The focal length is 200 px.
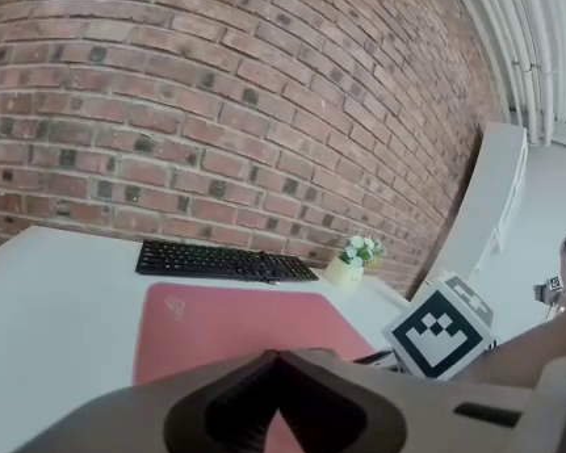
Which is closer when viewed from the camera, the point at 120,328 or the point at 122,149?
the point at 120,328

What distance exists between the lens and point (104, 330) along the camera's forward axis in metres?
0.174

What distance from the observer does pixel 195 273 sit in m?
0.359

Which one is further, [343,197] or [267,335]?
[343,197]

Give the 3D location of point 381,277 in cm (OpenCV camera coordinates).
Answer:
(52.5, 26.0, 96.2)

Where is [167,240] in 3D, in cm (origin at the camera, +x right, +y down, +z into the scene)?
(-29.3, 3.0, 45.8)

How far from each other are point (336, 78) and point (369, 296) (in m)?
0.678

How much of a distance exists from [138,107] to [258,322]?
502 mm

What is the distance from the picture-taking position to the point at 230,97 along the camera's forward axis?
421 millimetres

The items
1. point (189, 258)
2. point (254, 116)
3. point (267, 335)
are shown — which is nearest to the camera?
point (267, 335)

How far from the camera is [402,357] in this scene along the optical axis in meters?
0.122

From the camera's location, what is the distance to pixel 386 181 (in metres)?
0.731

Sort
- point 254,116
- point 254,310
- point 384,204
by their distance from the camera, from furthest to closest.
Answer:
point 384,204 → point 254,116 → point 254,310

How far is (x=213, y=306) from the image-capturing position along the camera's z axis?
305 mm

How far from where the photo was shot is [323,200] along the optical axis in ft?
2.069

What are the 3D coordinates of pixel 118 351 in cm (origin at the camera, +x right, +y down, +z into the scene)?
(-19.1, 13.8, 15.9)

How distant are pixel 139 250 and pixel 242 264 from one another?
0.790ft

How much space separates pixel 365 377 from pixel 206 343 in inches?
9.19

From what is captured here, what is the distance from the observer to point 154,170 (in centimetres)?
39.9

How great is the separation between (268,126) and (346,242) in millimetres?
491

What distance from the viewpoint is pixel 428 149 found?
0.791 meters

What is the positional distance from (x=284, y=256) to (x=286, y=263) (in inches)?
1.69

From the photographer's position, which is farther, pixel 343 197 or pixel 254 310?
pixel 343 197
